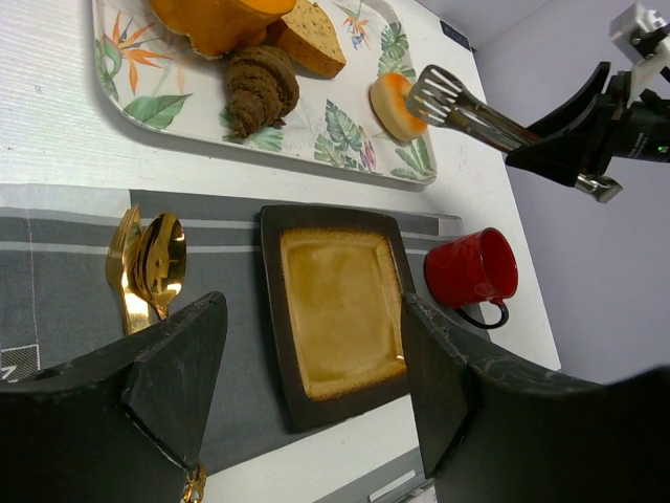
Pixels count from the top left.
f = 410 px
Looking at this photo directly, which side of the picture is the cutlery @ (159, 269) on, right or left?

left

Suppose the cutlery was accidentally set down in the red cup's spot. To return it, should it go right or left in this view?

left

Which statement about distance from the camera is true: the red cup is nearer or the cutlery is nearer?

the cutlery is nearer

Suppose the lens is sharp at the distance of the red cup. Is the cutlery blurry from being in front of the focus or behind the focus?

in front of the focus

